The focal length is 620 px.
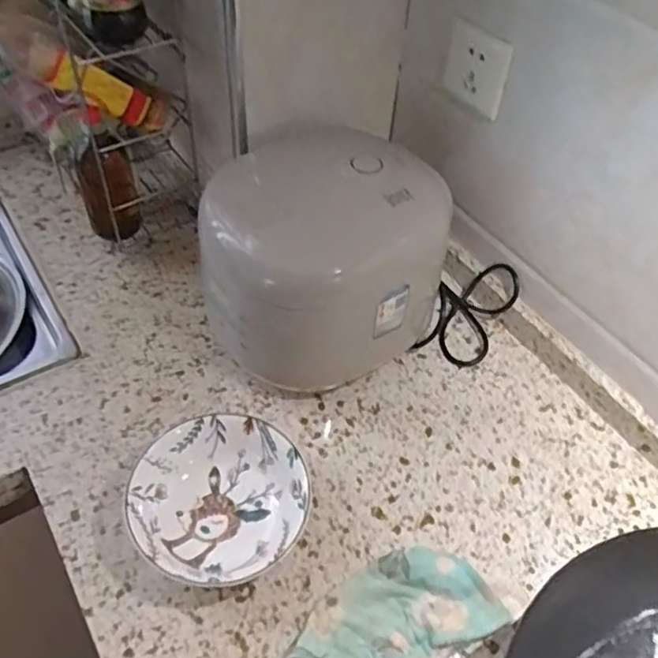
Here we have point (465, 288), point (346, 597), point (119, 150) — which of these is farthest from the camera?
point (465, 288)

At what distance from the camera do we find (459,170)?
2.587ft

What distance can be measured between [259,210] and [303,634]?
42.6 centimetres

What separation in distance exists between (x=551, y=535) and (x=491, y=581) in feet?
0.289

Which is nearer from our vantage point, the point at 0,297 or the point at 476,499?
the point at 476,499

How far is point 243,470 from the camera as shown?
0.656 meters

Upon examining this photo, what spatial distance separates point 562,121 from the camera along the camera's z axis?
64.5 centimetres

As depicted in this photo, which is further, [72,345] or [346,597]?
[72,345]

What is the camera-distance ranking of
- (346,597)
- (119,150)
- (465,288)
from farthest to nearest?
1. (465,288)
2. (119,150)
3. (346,597)

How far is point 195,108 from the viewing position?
0.761 m

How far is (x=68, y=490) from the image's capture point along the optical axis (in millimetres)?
641

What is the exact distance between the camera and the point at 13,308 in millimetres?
809

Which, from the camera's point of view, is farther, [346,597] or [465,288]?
[465,288]

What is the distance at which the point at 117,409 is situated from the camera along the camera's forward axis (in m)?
0.707

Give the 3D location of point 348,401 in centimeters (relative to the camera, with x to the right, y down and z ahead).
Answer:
(2.3, 8.6, 73.0)

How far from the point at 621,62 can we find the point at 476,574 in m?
0.497

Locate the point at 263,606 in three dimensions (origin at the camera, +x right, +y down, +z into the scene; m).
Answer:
(-0.060, 0.257, 0.577)

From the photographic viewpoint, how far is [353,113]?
32.06 inches

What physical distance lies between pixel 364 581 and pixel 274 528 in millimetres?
99

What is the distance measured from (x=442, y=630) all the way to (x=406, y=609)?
3.6 centimetres

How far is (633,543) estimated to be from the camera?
1.532ft

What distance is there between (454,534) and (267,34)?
56.7 centimetres

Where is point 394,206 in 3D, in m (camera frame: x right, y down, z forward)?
(0.068, -0.127, 0.644)
